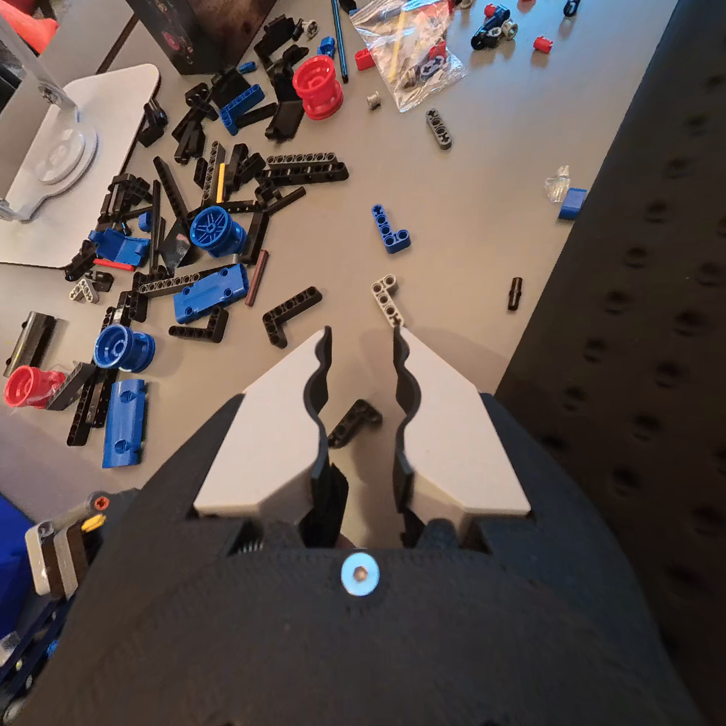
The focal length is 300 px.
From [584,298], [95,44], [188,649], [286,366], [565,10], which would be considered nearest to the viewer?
[188,649]

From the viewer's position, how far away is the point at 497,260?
0.529ft

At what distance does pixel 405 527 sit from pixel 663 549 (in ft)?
0.300

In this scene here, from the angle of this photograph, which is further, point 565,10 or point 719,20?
point 565,10

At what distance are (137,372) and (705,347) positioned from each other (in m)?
0.304

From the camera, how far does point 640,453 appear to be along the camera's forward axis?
109mm

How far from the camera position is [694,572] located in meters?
0.098

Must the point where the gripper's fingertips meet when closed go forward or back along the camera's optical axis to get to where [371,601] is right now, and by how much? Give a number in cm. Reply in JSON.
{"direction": "back", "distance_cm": 10.5}

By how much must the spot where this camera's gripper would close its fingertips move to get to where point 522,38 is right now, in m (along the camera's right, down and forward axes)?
(0.098, -0.185, 0.036)

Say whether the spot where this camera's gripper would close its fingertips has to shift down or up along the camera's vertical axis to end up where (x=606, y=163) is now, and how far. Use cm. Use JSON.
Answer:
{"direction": "up", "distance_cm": 8.1}

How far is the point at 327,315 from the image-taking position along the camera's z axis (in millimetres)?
184

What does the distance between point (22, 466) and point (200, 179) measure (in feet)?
0.840

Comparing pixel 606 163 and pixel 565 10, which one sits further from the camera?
pixel 565 10

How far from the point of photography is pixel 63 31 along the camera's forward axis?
397mm

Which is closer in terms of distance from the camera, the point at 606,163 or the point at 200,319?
the point at 606,163

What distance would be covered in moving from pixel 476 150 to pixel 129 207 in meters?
0.284

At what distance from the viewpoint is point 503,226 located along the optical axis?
164 mm

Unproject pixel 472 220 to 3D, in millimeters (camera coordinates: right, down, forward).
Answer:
(61, -80, 170)

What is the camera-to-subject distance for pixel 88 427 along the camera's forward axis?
0.216 meters

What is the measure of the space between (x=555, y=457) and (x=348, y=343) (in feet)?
0.366

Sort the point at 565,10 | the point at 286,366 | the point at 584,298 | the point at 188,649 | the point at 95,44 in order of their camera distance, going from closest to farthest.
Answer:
1. the point at 188,649
2. the point at 286,366
3. the point at 584,298
4. the point at 565,10
5. the point at 95,44

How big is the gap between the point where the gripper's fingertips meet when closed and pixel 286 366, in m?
0.056

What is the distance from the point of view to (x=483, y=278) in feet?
0.528

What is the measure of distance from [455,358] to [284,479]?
0.369ft

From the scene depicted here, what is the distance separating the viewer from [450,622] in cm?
4.4

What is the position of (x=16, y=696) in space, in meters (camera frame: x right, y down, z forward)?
(-0.116, 0.112, 0.102)

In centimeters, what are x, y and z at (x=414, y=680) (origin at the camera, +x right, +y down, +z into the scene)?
(0.7, 4.1, 3.9)
